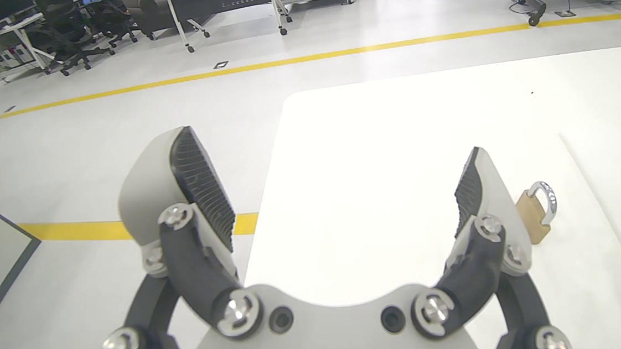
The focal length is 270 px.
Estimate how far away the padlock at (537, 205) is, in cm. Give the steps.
Real span ≈ 4.5 cm
Edge pixels: (530, 188), (548, 232)
Span in the image = √((548 − 530)² + (232 − 188)²) = 48 px
Depth = focal length × real span / span in the image = 270 × 4.5 / 48 = 25.3 cm
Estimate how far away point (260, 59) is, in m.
2.351
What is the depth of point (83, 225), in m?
1.325
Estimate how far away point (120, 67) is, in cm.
289.5
